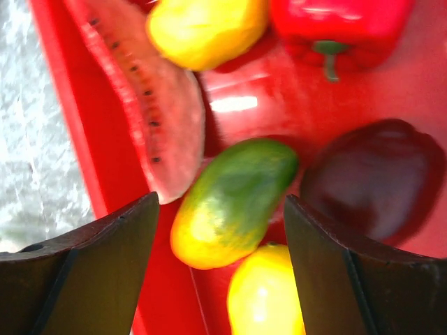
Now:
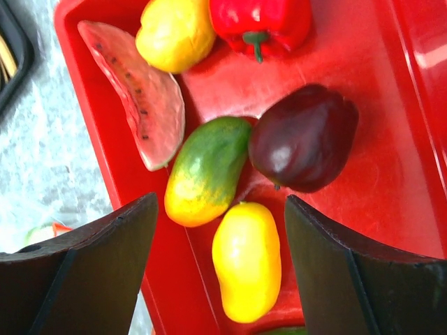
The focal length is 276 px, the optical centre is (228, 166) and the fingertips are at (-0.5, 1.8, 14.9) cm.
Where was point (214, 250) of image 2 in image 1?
[230, 296]
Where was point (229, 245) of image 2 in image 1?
[252, 292]
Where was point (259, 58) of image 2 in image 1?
[332, 74]
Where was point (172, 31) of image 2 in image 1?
[211, 17]
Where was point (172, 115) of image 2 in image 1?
[191, 127]
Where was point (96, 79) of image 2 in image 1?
[86, 66]
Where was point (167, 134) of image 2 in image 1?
[184, 154]
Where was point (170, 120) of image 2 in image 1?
[187, 134]
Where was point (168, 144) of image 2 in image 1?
[185, 168]
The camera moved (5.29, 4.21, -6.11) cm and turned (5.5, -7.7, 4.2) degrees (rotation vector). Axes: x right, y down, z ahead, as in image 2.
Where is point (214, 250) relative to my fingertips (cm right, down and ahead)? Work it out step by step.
In image 1: (230, 296)
Lens distortion: small
Without the rotation = (230, 296) rotated by (-5.5, 7.7, -4.2) degrees = (280, 330)
Disparity in y = 330 − 250 = 80 px
Pixels from centre = 330 − 166 = 164 px
Depth = (focal length × move down − pixels from centre × move ahead) / disparity = (276 × 4.21 − 164 × (-6.11)) / 80 = (1161.96 − (-1002.04)) / 80 = 2164 / 80 = 27.1 cm
Right of the camera = (x − centre x) × depth / focal length = (214 − 228) × 27.1 / 276 = -1.4 cm
Down from the camera = (y − centre y) × depth / focal length = (250 − 166) × 27.1 / 276 = 8.2 cm
Offset = (right, down, depth) − fingertips = (-1.4, 8.2, 27.1) − (-0.5, 1.8, 14.9) = (-0.9, 6.4, 12.2) cm
Would the fingertips close on that exact spot? no
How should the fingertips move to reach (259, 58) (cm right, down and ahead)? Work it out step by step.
In image 1: (332, 74)
Lens distortion: small
Without the rotation = (332, 74) rotated by (-5.5, 7.7, -4.2) degrees = (367, 89)
Disparity in x = 367 − 259 = 108 px
Pixels from centre = 367 − 228 = 139 px
Depth = (focal length × move right − pixels from centre × move ahead) / disparity = (276 × 5.29 − 139 × (-6.11)) / 108 = (1460.04 − (-849.29)) / 108 = 2309.33 / 108 = 21.4 cm
Right of the camera = (x − centre x) × depth / focal length = (259 − 228) × 21.4 / 276 = 2.4 cm
Down from the camera = (y − centre y) × depth / focal length = (58 − 166) × 21.4 / 276 = -8.4 cm
Offset = (right, down, depth) − fingertips = (2.4, -8.4, 21.4) − (-0.5, 1.8, 14.9) = (2.9, -10.2, 6.5) cm
Would the fingertips close on that exact spot? no
